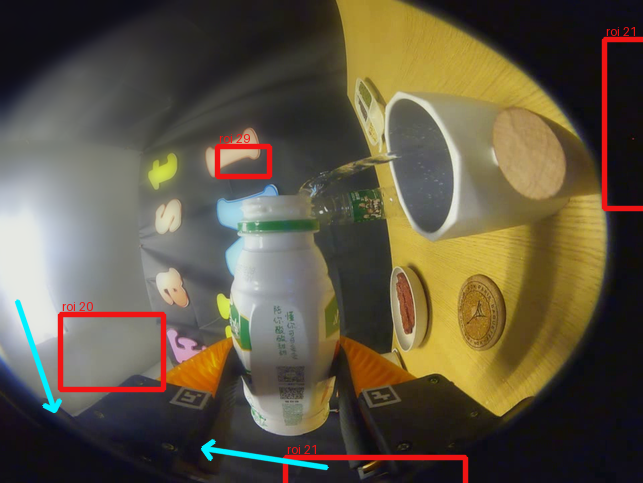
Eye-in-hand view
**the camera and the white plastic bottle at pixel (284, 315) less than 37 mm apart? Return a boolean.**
False

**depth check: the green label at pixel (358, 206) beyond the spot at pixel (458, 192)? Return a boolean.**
True

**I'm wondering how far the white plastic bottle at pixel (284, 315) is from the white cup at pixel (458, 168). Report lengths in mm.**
Around 95 mm, point to point.

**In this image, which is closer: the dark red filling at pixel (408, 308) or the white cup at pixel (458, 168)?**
the white cup

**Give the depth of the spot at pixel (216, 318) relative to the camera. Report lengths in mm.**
Its depth is about 869 mm.

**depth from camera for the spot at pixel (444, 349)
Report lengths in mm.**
The camera is 273 mm from the spot at pixel (444, 349).

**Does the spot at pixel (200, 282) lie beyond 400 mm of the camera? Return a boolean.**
True

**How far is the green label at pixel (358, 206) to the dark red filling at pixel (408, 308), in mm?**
About 256 mm.

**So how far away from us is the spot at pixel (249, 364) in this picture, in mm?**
Looks like 87 mm.

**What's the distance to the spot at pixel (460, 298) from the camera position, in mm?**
Close to 242 mm.

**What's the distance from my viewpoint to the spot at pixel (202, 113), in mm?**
About 716 mm.

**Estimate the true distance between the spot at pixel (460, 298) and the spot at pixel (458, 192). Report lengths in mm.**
It comes to 246 mm.

